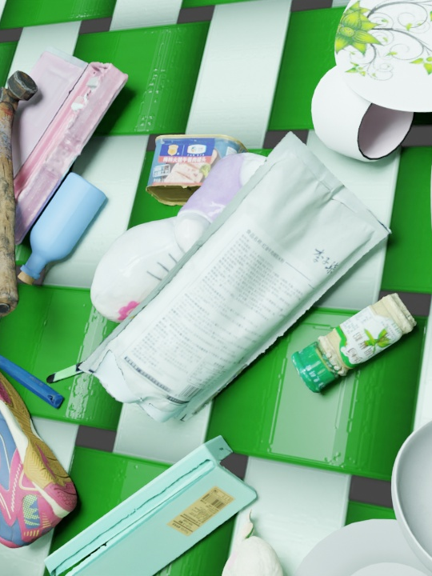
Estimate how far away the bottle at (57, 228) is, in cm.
81.7
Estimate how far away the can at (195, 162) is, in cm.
76.1
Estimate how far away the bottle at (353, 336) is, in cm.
64.4
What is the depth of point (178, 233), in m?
0.65
